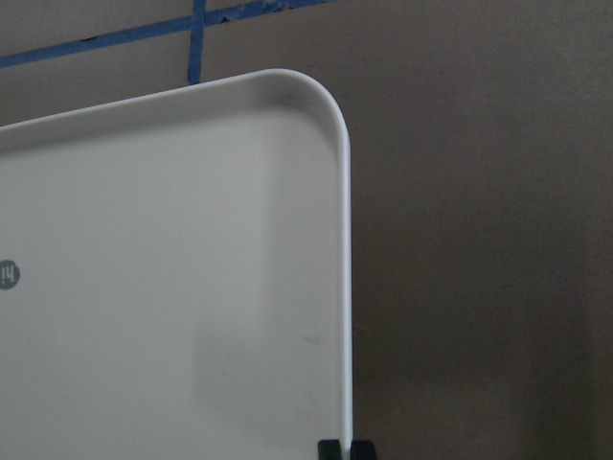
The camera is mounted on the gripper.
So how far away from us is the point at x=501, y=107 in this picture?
Roughly 21.4 centimetres.

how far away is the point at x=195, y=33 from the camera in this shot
I'd estimate 29.2 centimetres.

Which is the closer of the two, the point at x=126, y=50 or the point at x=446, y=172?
The point at x=446, y=172 is closer.

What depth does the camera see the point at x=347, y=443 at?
Its depth is about 15.1 centimetres.

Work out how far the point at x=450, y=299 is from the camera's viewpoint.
I'd estimate 21.1 centimetres.

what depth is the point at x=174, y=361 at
I'd say 19.1 centimetres.

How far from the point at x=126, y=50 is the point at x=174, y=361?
Best guess: 23.2 centimetres.

